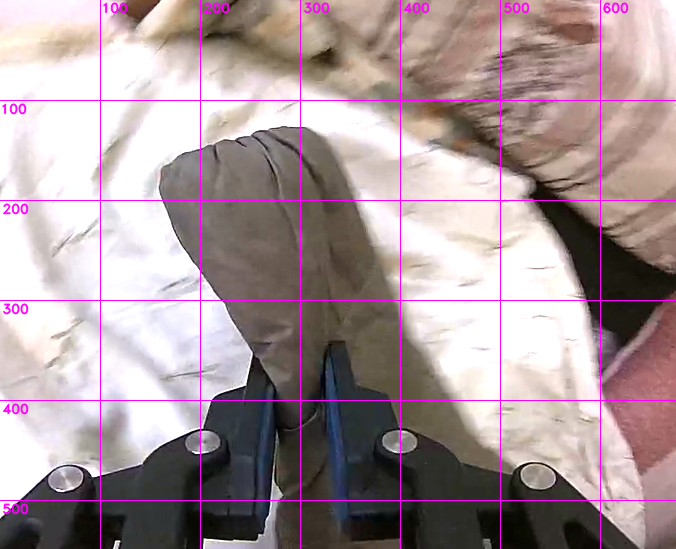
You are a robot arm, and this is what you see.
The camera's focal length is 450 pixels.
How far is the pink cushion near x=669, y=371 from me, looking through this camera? 0.383 metres from the camera.
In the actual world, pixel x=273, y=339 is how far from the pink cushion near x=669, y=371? They're about 0.475 metres apart.
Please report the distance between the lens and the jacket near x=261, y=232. Maybe 0.122 metres.
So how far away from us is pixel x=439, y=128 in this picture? The depth is 0.339 metres.
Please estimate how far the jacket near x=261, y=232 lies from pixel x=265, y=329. Roughly 0.027 metres in a straight line.
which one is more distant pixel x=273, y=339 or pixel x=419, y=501 The farther one is pixel x=273, y=339.
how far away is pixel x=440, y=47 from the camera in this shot About 0.303 metres from the camera.
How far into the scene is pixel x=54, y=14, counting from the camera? It's 0.200 metres away.
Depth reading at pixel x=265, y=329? About 0.115 metres from the camera.
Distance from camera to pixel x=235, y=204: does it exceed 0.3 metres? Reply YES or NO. NO
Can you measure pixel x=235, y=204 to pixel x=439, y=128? Close to 0.262 metres.
